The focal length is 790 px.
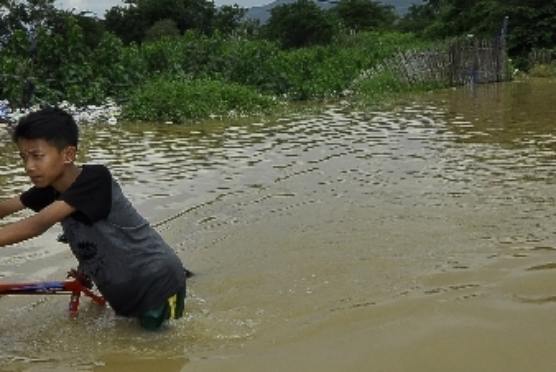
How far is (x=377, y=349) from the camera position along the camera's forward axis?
391 centimetres

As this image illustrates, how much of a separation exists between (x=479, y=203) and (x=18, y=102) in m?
14.5

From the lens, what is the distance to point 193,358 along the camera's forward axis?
12.9 feet

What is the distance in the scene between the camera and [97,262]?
3.96 meters

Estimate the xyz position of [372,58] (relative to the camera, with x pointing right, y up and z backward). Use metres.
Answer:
(3.41, 4.59, -28.61)

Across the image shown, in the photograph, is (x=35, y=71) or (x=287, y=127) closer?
(x=287, y=127)

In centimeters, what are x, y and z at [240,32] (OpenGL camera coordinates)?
(-201, 837, -4337)

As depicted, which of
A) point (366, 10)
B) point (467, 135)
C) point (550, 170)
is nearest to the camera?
point (550, 170)

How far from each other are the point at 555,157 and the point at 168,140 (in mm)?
6700

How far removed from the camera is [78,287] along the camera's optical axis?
4.23 m

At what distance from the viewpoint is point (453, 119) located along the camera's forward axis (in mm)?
16811

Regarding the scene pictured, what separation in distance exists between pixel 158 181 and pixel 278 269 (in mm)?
4432

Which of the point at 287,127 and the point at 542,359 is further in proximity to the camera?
the point at 287,127

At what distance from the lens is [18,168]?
36.1 ft

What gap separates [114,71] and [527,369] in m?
19.1

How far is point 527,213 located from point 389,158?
418 centimetres

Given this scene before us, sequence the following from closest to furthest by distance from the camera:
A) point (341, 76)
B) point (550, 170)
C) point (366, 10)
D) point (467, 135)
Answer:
point (550, 170)
point (467, 135)
point (341, 76)
point (366, 10)

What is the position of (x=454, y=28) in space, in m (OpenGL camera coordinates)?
(9.13, 8.09, -40.96)

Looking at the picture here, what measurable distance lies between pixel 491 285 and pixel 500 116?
12906 millimetres

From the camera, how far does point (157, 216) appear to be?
25.4ft

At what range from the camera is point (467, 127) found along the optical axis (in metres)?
14.9

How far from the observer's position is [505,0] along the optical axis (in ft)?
123

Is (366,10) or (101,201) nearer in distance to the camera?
(101,201)
